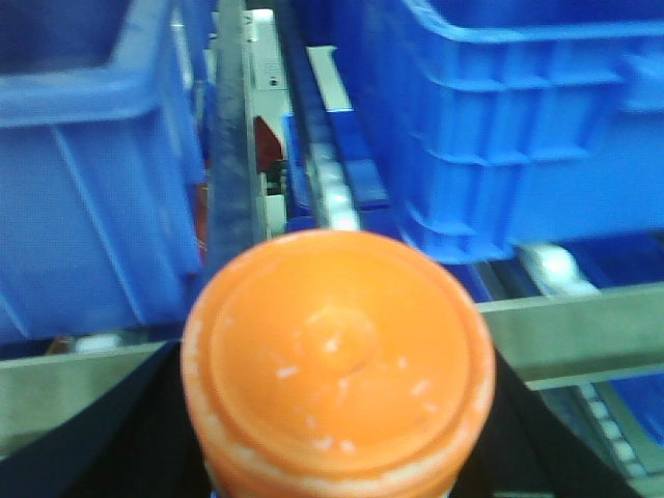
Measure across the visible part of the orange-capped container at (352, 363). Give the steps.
Physical span: about 4.9 cm
Opposite edges: (183, 363), (494, 363)
Span in pixels = 494 - 183 = 311 px
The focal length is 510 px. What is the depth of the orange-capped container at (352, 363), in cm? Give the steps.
Distance from the camera = focal length * physical span / span in pixels = 510 * 4.9 / 311 = 8.0 cm
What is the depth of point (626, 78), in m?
0.277
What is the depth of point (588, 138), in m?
0.309
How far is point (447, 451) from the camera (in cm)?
7.2
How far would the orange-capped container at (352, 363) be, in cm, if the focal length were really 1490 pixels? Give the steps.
Distance from the camera = focal length * physical span / span in pixels = 1490 * 4.9 / 311 = 23.5 cm
